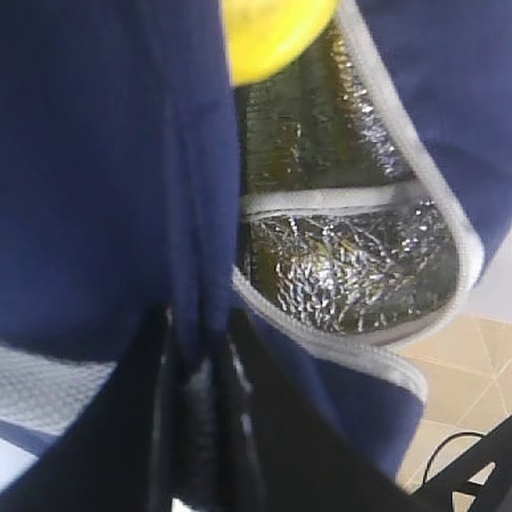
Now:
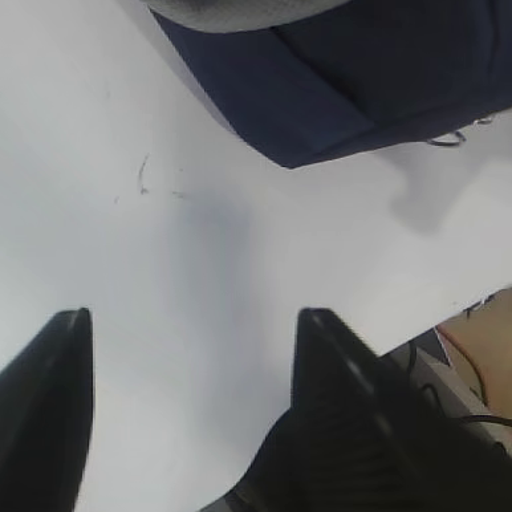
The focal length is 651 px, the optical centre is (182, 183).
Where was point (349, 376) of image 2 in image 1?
on the gripper
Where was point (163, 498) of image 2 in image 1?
out of view
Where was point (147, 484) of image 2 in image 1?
out of view
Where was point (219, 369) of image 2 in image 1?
out of view
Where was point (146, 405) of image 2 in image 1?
out of view
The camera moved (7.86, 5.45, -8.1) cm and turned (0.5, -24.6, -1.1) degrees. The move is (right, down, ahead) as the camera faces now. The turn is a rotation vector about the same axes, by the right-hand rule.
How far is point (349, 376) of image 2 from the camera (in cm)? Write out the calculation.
Same point in image 1: it moves with the camera, so can't triangulate
Depth ≈ 9.2 cm
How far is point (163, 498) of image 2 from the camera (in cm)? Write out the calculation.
Same point in image 1: out of view, so can't triangulate
Depth ≈ 31.7 cm
